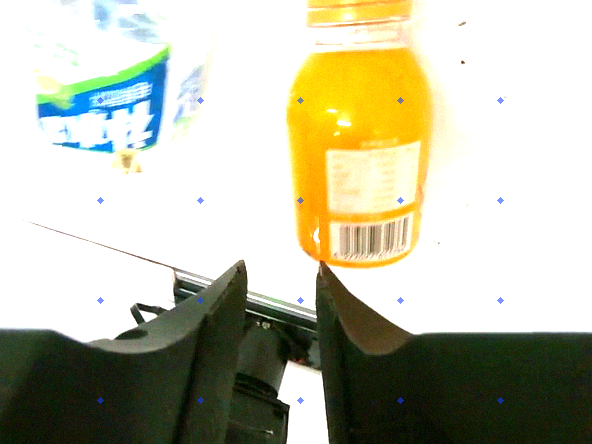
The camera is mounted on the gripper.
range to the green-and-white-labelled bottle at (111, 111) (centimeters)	14.9
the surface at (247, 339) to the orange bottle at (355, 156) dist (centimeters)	25.1
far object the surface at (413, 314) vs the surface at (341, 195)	surface at (413, 314)
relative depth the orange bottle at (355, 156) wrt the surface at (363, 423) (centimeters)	7.8
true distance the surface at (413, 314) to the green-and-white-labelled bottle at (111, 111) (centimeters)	26.7
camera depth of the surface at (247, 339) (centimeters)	34.1
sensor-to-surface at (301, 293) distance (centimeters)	32.6
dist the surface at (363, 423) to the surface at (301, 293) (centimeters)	26.6
